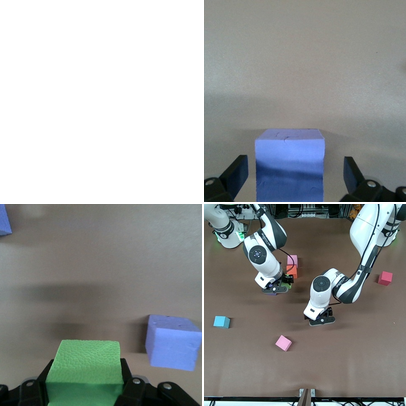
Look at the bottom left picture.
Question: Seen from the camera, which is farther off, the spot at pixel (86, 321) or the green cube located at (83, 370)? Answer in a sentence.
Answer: From the camera's viewpoint, the farther of the spot at pixel (86, 321) and the green cube located at (83, 370) is the spot at pixel (86, 321).

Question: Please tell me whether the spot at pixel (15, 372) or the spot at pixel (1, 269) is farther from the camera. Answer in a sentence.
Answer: Of the spot at pixel (15, 372) and the spot at pixel (1, 269), the one farther from the camera is the spot at pixel (15, 372).

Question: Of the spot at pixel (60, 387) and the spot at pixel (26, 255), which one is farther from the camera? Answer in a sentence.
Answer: Given the spot at pixel (26, 255) and the spot at pixel (60, 387), the farther one from the lens is the spot at pixel (26, 255).

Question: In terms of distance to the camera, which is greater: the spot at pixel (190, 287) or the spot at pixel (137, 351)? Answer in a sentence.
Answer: From the camera's viewpoint, the farther of the spot at pixel (190, 287) and the spot at pixel (137, 351) is the spot at pixel (137, 351).

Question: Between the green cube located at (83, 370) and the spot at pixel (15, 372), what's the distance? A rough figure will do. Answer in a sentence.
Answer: The real-world distance between the green cube located at (83, 370) and the spot at pixel (15, 372) is approximately 0.29 metres.

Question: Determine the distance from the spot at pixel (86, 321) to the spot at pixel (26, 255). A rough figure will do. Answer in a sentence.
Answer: Measured in 3D, the distance from the spot at pixel (86, 321) to the spot at pixel (26, 255) is 0.15 metres.

